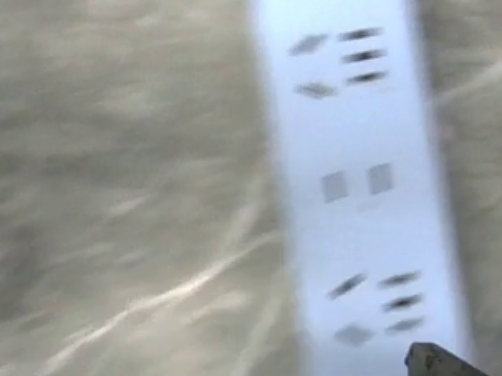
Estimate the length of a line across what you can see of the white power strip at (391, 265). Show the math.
Actual size ≈ 4.5 cm
Edge pixels: (295, 281), (456, 256)
Size in pixels = √((456 - 295)² + (281 - 256)²) = 163 px
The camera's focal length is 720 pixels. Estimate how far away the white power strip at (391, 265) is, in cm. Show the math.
Distance = focal length × actual size / size in pixels = 720 × 4.5 / 163 = 19.9 cm
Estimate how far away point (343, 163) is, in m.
0.20
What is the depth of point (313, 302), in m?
0.20
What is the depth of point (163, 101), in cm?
24.6
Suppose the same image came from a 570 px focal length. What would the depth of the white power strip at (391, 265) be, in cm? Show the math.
Distance = focal length × actual size / size in pixels = 570 × 4.5 / 163 = 15.7 cm
